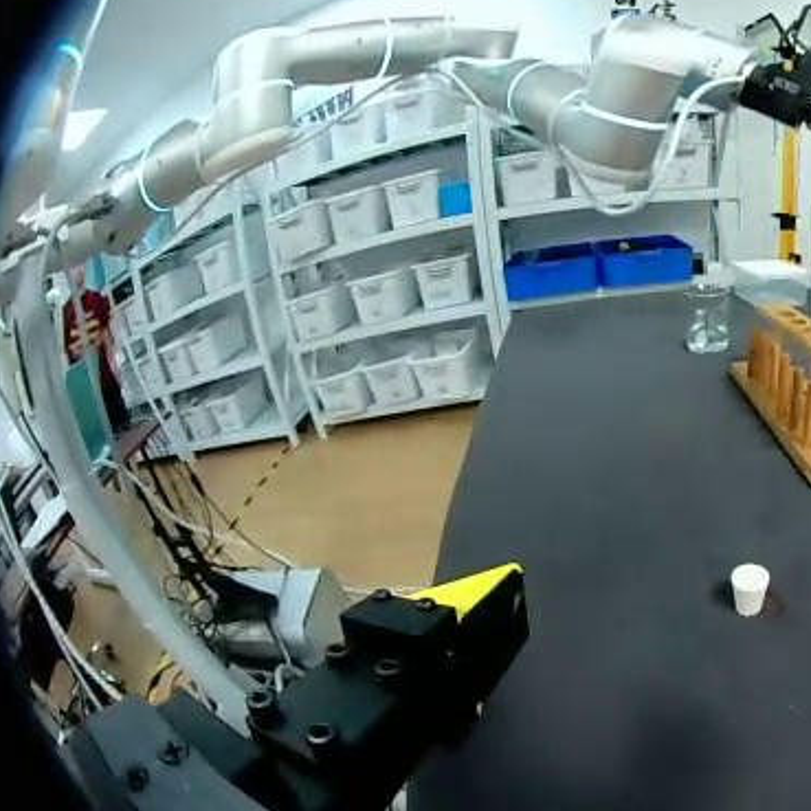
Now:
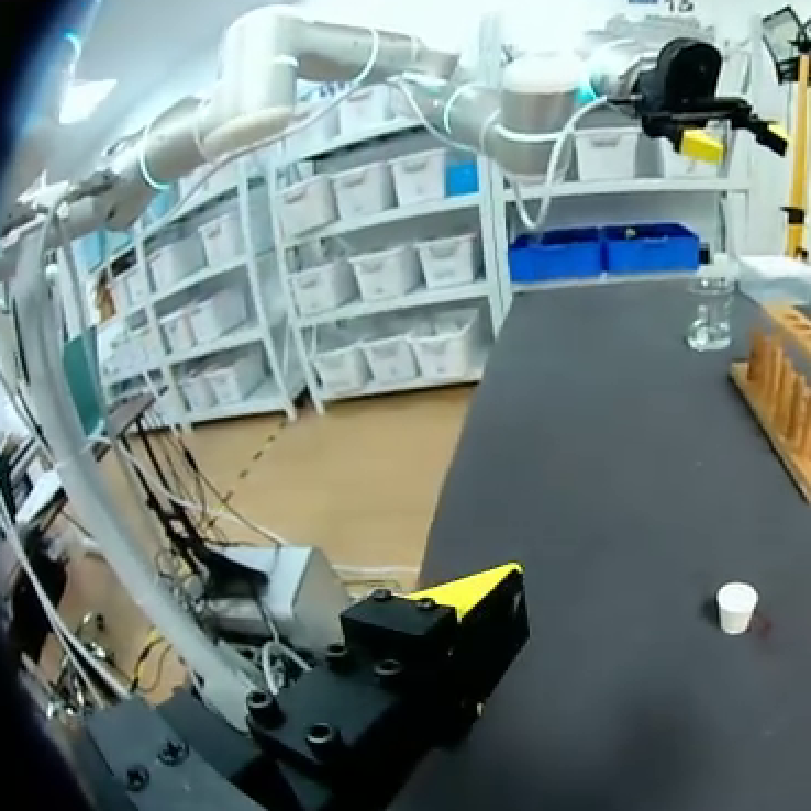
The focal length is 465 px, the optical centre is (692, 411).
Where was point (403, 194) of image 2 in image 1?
[397, 216]
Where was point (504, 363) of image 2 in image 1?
[505, 377]
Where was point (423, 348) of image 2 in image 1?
[423, 369]
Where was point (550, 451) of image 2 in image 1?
[555, 454]
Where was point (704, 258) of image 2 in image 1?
[698, 268]
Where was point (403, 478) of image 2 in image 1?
[409, 499]
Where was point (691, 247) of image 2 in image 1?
[685, 257]
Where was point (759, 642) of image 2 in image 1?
[773, 624]
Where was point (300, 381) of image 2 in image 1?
[301, 406]
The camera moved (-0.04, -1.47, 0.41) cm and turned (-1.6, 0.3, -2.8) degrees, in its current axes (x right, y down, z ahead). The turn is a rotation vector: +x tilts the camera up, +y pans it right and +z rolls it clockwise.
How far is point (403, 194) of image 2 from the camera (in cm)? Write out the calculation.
Match in image 1: (397, 216)
Lens distortion: too large to triangulate
Depth ≈ 162.2 cm
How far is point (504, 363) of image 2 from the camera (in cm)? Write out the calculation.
Match in image 1: (505, 377)
Lens distortion: too large to triangulate
Depth ≈ 57.7 cm
